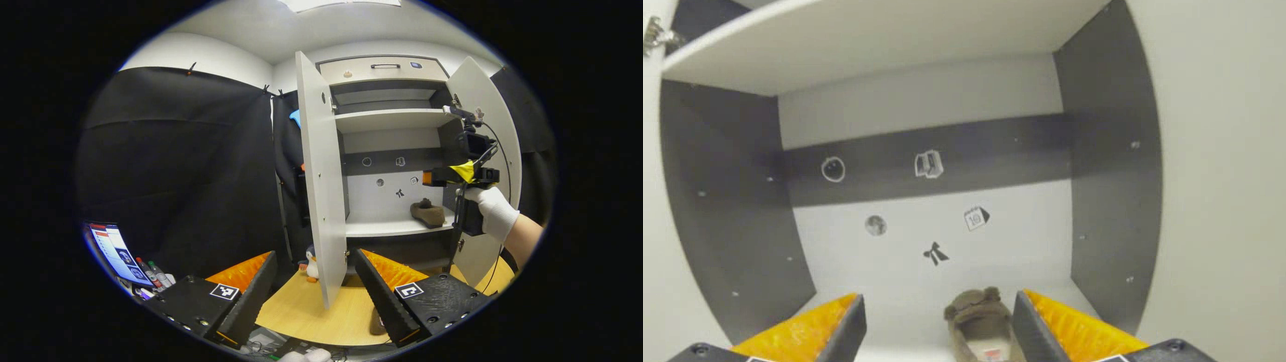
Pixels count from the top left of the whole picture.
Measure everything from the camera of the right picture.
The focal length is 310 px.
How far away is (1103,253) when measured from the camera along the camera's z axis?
1.195 feet

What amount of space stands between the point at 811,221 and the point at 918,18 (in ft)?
1.430

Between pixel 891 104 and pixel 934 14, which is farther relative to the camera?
pixel 891 104

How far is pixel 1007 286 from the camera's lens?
53.0 centimetres

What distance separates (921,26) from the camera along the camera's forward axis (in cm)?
28.3

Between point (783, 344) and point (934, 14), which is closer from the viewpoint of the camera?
point (783, 344)

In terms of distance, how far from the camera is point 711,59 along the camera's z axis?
0.677 ft

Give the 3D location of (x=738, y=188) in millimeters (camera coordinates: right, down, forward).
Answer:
(-324, 14, 337)

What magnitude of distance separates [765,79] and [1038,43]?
1.344 ft

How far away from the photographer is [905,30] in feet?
0.948

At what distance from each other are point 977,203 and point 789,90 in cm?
41.2

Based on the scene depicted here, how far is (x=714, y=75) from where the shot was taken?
24.9 centimetres

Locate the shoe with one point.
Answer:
(988,359)

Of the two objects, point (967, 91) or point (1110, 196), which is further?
point (967, 91)

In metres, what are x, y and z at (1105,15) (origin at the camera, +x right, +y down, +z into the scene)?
(0.150, -0.190, 0.234)

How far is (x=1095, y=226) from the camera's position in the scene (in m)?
0.393

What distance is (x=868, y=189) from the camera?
0.499 metres

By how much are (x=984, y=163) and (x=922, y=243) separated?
19.5 centimetres
